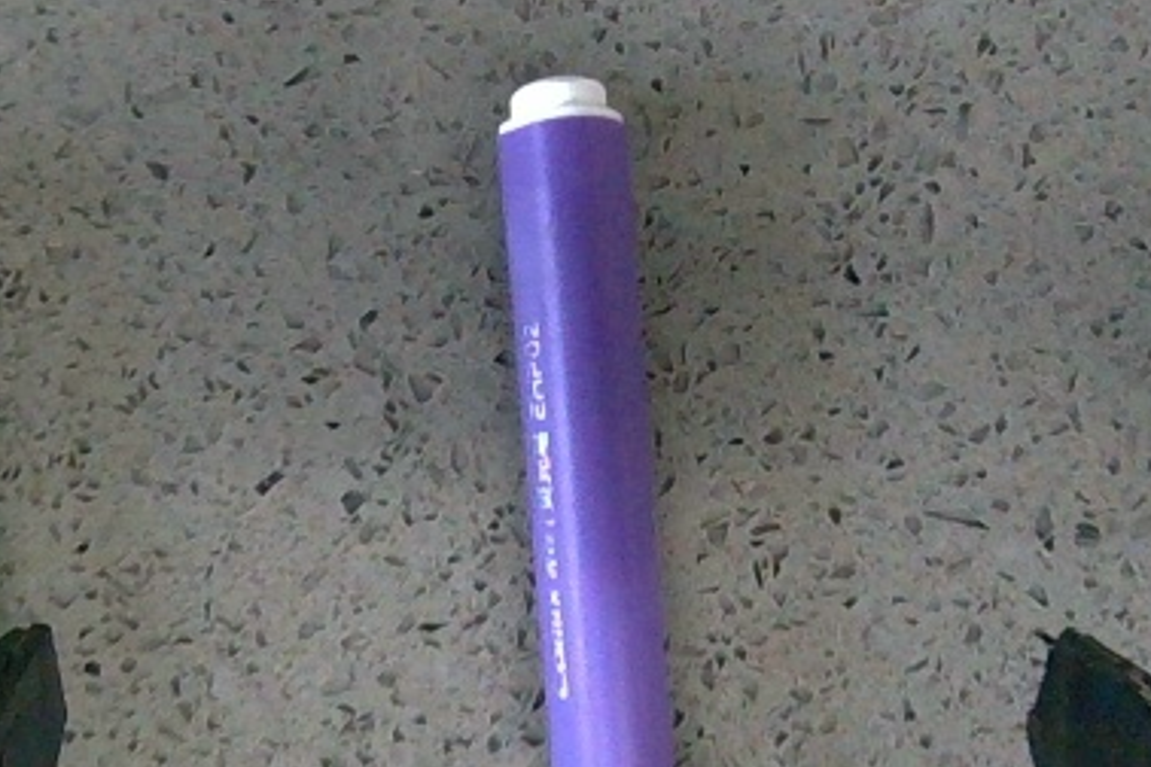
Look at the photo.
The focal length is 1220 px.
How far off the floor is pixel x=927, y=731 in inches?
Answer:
0.0 in
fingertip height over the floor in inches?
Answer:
2.0 in
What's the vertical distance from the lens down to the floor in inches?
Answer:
6.0 in
